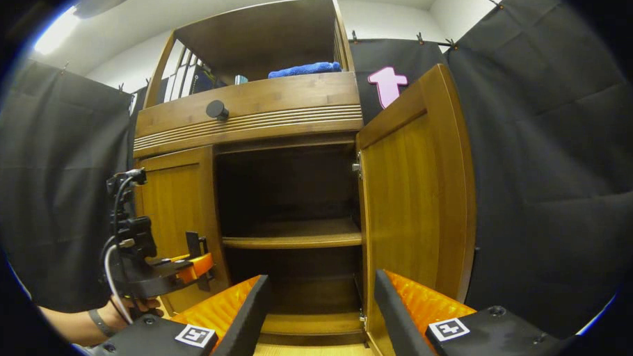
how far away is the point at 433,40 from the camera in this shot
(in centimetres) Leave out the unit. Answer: 111.5
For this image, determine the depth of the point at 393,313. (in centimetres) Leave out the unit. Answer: 9.0
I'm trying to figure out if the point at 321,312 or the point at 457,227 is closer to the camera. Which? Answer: point at 457,227
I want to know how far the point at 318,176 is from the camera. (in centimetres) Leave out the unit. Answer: 92.2
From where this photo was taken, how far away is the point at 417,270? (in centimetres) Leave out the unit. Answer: 21.5
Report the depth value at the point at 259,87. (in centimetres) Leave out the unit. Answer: 44.2
